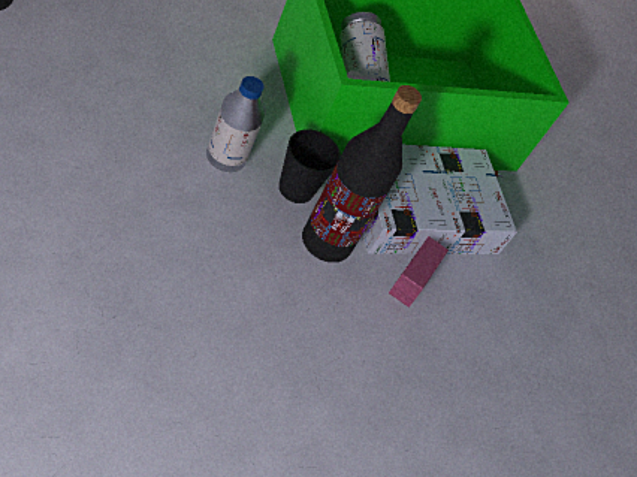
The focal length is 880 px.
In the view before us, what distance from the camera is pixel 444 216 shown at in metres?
1.259

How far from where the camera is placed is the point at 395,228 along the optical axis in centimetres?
121.6

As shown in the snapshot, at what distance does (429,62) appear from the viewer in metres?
1.545

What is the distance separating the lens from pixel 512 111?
4.313ft

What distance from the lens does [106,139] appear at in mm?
1226

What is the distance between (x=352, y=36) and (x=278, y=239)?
13.00 inches

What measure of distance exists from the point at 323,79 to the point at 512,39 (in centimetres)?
38.9

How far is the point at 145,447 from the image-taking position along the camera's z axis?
0.997 metres

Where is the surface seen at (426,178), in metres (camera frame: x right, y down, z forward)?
(0.160, -0.088, 1.291)

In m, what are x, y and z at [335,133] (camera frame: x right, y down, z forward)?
(0.025, -0.151, 1.271)

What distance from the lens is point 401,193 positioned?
1257mm

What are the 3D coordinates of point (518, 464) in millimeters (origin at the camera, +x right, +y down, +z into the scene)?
(259, 292, 1131)

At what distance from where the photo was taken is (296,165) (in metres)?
1.196

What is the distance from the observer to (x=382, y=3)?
141.5 centimetres

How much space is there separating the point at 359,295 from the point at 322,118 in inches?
10.08
